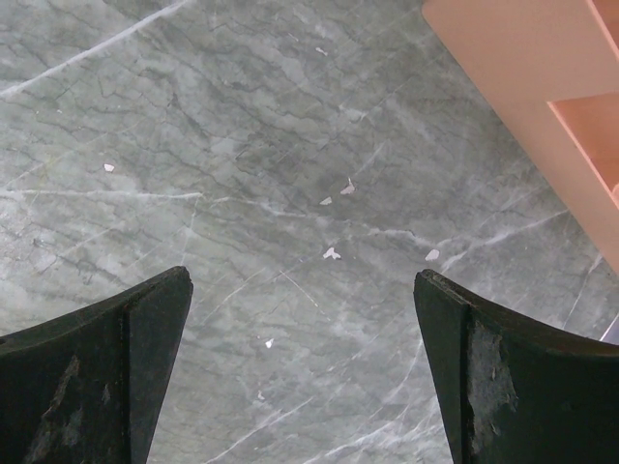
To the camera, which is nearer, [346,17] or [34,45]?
[34,45]

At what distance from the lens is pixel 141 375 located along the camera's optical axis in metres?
0.105

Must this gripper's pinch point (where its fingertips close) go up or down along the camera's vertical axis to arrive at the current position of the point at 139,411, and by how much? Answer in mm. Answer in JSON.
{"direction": "down", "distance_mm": 34}

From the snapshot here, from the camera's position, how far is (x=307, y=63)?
0.687 feet

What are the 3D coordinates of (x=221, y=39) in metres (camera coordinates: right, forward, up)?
(-0.049, 0.194, 0.098)

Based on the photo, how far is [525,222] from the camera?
0.911ft

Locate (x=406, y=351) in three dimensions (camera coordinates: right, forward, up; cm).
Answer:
(6.3, 26.7, -8.6)

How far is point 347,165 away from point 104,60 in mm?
136

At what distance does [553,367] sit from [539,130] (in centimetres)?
21.3

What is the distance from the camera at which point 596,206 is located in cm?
25.8

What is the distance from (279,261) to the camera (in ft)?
0.743

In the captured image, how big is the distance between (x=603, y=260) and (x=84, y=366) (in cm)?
36.7

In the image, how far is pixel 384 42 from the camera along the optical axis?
0.722ft

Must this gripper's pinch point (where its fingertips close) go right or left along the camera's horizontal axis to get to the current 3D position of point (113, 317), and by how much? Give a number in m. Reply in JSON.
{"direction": "left", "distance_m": 0.046}

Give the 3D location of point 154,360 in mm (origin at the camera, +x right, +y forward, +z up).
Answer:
(-49, 113, -39)

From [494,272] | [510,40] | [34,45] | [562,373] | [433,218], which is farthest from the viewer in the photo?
[494,272]

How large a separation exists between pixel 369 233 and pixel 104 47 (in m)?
0.173

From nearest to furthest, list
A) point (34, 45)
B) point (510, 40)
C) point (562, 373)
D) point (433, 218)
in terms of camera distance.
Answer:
point (562, 373) < point (34, 45) < point (510, 40) < point (433, 218)

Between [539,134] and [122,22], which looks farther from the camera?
[539,134]

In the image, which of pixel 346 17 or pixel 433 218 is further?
pixel 433 218

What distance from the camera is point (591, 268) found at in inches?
12.12

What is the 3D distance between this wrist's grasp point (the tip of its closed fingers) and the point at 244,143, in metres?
0.093

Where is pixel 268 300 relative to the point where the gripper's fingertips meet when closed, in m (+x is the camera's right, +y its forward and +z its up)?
(-0.026, 0.079, -0.026)

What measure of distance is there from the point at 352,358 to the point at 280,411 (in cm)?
5.8

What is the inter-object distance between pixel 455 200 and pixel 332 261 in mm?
94

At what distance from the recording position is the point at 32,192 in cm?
18.2

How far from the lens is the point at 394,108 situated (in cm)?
23.0
